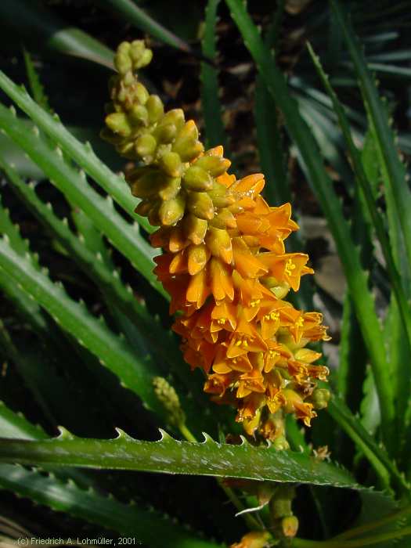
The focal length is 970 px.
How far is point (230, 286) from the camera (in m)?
0.291
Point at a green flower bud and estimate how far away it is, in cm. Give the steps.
Pixel: (169, 400)
Endpoints: (156, 376), (181, 424)
Apparent size = sqrt((181 - 156)^2 + (424 - 376)^2) = 54 px
Actual size ≈ 1.9 cm
Depth = focal length * actual size / apparent size = 970 * 1.9 / 54 = 34.1 cm
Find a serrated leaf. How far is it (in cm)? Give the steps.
Pixel: (351, 357)
Endpoints: (347, 293), (354, 410)
Apparent size = sqrt((354 - 347)^2 + (410 - 293)^2) = 117 px
Actual size ≈ 5.1 cm
Depth = focal length * actual size / apparent size = 970 * 5.1 / 117 = 42.3 cm
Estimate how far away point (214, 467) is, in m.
0.282
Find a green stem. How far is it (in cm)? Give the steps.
Pixel: (225, 488)
Endpoints: (180, 424), (257, 530)
Apparent size = sqrt((257 - 180)^2 + (530 - 424)^2) = 131 px
Actual size ≈ 4.6 cm
Depth = focal length * actual size / apparent size = 970 * 4.6 / 131 = 34.1 cm
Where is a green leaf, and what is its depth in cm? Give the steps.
Pixel: (271, 146)
Endpoints: (258, 76), (280, 204)
Apparent size = sqrt((280 - 258)^2 + (204 - 76)^2) = 130 px
Actual size ≈ 5.8 cm
Depth = focal length * actual size / apparent size = 970 * 5.8 / 130 = 43.3 cm
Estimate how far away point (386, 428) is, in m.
0.386
